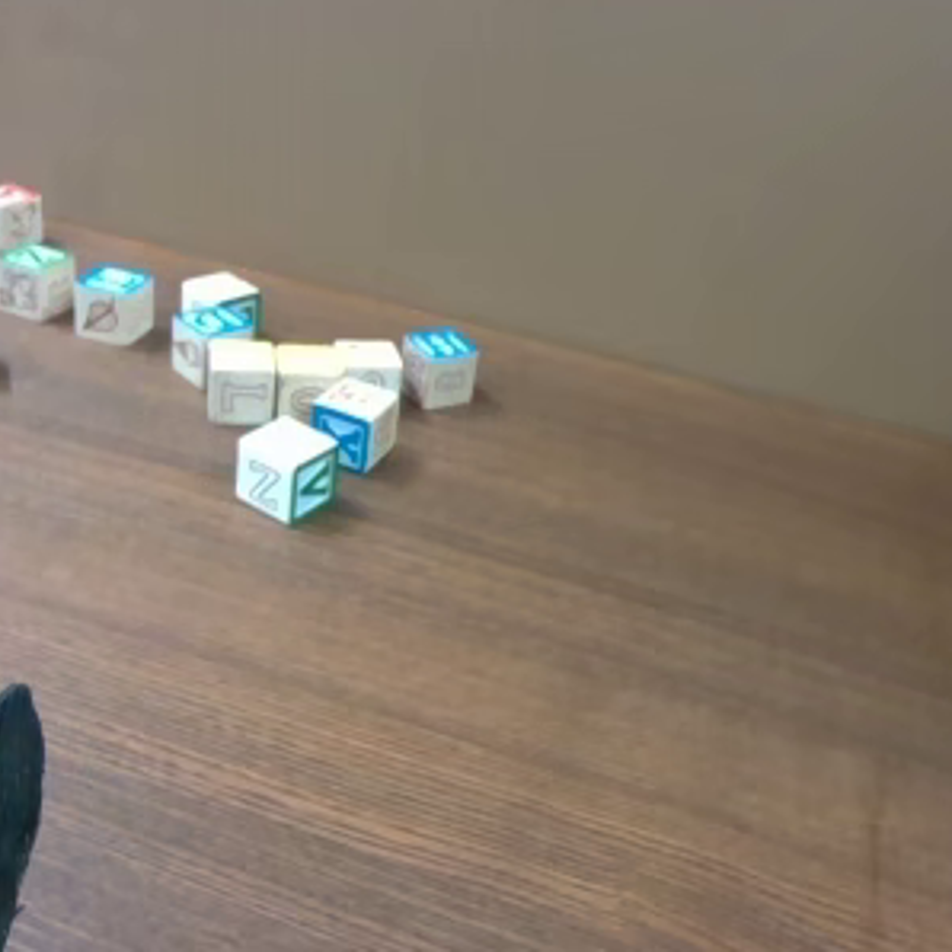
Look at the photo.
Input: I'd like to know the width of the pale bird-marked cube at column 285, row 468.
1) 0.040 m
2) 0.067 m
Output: 1)
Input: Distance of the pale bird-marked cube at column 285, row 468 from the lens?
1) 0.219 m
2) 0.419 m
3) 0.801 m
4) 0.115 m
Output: 2)
